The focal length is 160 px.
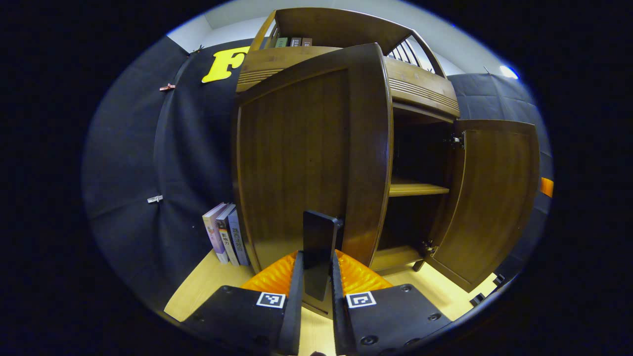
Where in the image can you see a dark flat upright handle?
[319,247]

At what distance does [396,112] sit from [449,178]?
25.6cm

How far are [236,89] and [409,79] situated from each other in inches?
15.59

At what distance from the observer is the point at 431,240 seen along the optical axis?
38.4 cm

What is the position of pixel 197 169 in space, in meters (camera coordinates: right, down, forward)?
(-0.626, -0.068, 0.671)

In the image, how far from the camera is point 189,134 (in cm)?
61.3

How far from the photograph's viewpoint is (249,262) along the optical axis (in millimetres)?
521

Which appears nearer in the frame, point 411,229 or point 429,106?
point 429,106

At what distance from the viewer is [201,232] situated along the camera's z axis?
0.75 metres

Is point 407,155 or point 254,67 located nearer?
point 254,67

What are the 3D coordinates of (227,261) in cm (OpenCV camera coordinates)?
(-36.3, 38.2, 50.1)

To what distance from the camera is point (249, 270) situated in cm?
48.3

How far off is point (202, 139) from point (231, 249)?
622mm

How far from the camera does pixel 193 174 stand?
2.199ft

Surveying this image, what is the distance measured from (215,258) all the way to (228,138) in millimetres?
637

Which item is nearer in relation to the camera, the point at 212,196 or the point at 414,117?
the point at 414,117

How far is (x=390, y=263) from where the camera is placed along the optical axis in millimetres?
413

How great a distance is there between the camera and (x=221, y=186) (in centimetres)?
71.9
